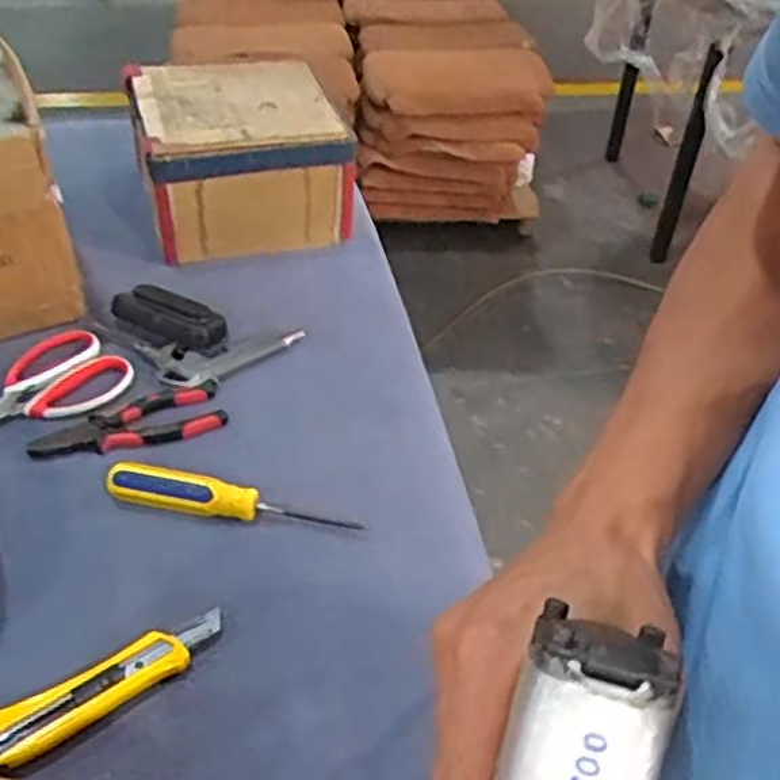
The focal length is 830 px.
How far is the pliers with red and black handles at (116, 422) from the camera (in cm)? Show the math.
Opposite edges: (31, 458), (223, 411)
Real size ≈ 16.5 cm
Apparent size = √((223 - 31)² + (458 - 411)²) = 198 px
Depth = focal length × real size / apparent size = 830 × 16.5 / 198 = 69.2 cm
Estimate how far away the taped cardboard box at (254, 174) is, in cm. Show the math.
Opposite edges: (136, 155), (355, 155)
Real size ≈ 24.7 cm
Apparent size = 355 - 136 = 219 px
Depth = focal length × real size / apparent size = 830 × 24.7 / 219 = 93.6 cm
